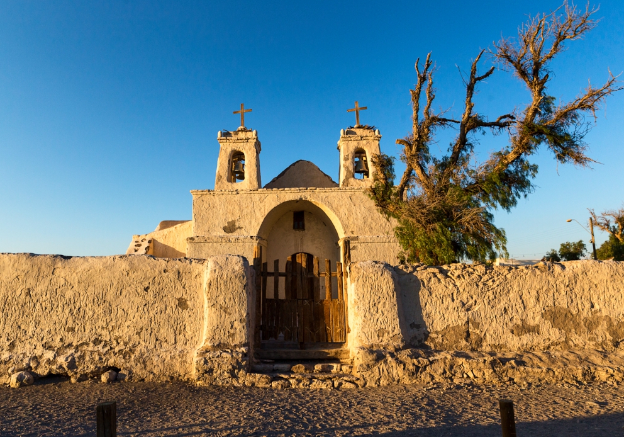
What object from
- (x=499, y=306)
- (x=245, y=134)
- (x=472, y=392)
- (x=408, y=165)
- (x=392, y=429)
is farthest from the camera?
(x=245, y=134)

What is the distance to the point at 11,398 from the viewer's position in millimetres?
4411

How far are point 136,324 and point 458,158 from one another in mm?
7996

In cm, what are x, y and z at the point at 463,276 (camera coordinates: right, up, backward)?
(214, -82, -561)

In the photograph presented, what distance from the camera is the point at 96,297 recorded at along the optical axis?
533 centimetres

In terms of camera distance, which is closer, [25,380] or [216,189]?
[25,380]

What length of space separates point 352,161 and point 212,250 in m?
4.92

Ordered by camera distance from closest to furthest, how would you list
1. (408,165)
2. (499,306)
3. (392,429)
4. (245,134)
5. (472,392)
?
1. (392,429)
2. (472,392)
3. (499,306)
4. (408,165)
5. (245,134)

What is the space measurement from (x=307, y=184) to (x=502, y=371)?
30.4 feet

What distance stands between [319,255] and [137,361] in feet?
25.7

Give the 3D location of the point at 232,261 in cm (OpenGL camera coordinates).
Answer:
(-110, -59, -550)

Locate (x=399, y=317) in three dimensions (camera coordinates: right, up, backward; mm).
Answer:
(1167, -1328, -5340)

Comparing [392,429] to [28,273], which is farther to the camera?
[28,273]

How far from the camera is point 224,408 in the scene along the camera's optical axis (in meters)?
4.03

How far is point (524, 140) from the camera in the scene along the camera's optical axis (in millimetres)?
8755

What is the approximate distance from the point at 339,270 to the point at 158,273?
2626mm

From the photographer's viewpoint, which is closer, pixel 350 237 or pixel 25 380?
pixel 25 380

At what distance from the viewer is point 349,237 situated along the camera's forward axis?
35.8 ft

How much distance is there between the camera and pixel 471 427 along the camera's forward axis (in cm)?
351

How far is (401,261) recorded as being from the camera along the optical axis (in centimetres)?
1017

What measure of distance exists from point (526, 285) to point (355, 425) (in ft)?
11.2

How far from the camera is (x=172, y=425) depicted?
11.7ft

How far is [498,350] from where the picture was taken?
5.36 meters
